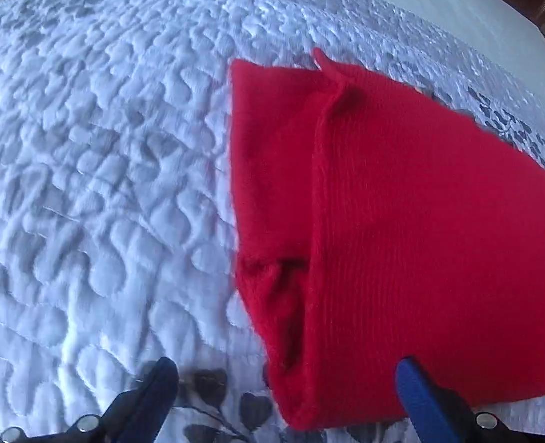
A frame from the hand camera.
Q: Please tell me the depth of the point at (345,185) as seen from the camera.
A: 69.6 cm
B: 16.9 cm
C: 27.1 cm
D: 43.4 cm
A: B
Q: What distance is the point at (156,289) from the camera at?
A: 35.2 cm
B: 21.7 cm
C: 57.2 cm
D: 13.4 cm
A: D
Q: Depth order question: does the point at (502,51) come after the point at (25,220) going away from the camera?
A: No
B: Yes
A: B
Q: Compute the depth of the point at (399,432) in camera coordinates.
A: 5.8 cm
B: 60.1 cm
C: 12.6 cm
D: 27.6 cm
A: C
